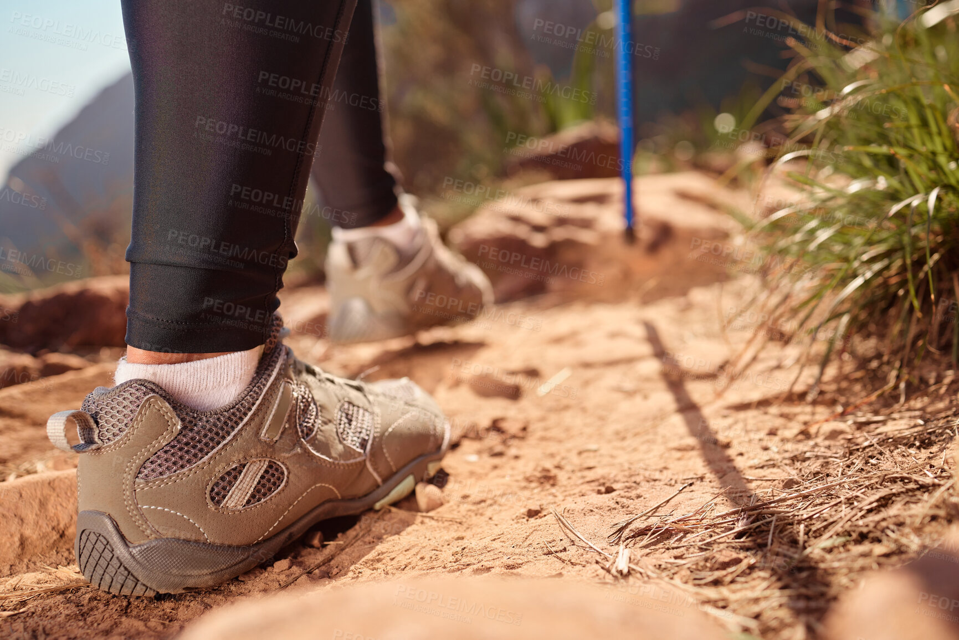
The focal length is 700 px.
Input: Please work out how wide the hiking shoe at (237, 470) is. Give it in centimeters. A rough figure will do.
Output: 10 cm
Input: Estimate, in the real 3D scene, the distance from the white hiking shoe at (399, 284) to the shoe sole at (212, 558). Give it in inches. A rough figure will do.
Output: 17 in
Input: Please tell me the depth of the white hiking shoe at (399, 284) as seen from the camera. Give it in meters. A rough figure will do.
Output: 0.83 m
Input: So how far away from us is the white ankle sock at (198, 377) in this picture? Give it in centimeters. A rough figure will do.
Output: 45 cm
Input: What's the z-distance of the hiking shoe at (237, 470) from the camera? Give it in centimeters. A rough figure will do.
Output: 46 cm
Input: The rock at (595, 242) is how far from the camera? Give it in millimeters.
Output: 1231 mm
